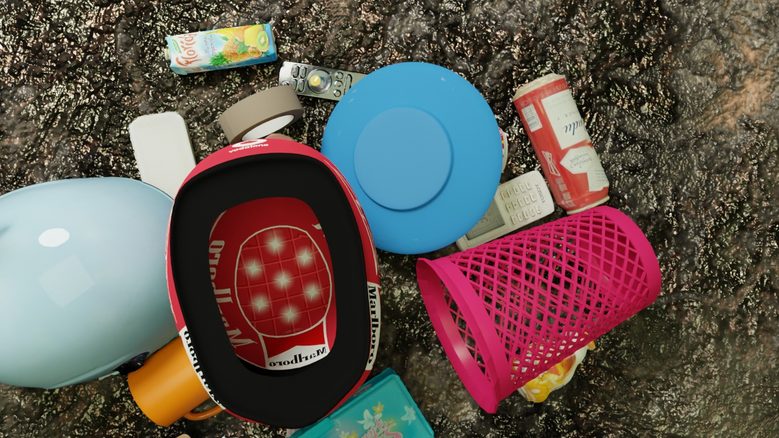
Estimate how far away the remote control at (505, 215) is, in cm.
70.8
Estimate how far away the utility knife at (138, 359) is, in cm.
66.6
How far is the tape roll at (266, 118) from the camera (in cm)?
64.5
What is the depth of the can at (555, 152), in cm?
69.7
